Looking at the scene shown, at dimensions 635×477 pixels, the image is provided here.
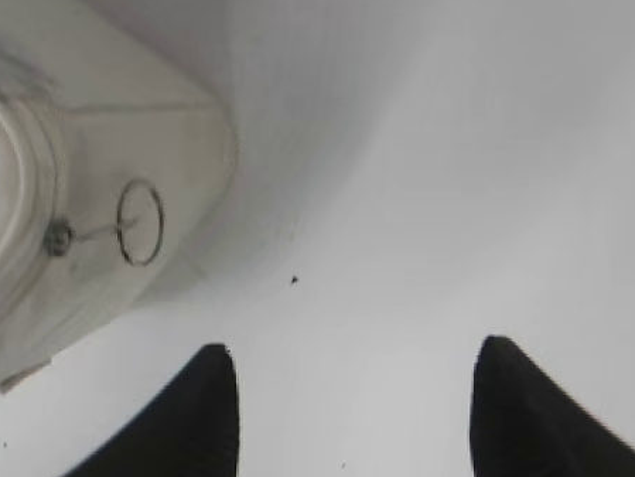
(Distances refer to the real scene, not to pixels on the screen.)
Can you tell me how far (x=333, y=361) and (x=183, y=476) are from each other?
23.6 cm

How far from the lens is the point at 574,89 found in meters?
0.274

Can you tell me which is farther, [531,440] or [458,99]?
[458,99]

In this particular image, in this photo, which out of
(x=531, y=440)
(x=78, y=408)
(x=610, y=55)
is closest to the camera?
(x=531, y=440)

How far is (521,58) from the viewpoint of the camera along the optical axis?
27.7 cm

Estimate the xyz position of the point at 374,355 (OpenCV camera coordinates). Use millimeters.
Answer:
(26, 54, 316)

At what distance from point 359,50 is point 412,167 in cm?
5.4

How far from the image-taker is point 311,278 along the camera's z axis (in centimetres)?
31.7

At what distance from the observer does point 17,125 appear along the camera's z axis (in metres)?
0.161

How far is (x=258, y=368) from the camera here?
13.09 inches

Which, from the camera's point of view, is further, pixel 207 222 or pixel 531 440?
pixel 207 222

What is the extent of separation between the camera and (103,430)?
0.363 meters

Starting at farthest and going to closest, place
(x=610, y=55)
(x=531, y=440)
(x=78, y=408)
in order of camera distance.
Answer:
(x=78, y=408) → (x=610, y=55) → (x=531, y=440)

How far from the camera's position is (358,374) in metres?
0.320

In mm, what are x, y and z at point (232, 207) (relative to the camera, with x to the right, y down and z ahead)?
(-39, -14, 320)

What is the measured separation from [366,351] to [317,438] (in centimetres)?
5.1

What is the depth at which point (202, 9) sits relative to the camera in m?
0.306

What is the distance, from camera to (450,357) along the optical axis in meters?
0.307

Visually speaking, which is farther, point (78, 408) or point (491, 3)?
point (78, 408)

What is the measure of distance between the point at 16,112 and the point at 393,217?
17.3 centimetres

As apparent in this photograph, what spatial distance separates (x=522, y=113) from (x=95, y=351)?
0.767 feet

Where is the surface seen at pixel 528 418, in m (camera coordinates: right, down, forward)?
(0.027, 0.023, 0.089)

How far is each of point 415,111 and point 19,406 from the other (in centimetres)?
25.6
